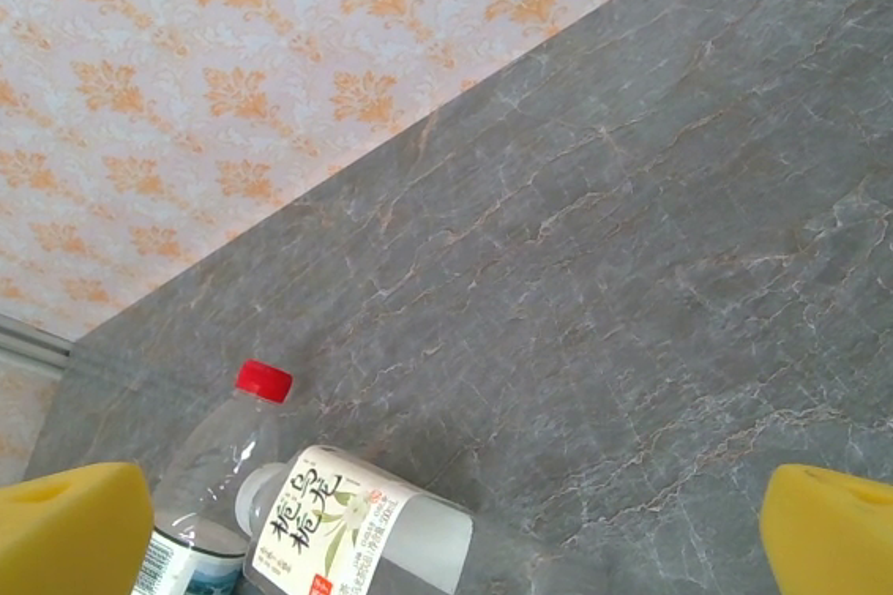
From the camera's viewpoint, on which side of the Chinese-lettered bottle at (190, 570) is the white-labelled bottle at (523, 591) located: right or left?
right
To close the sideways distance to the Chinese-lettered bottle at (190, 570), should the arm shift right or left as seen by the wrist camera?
left
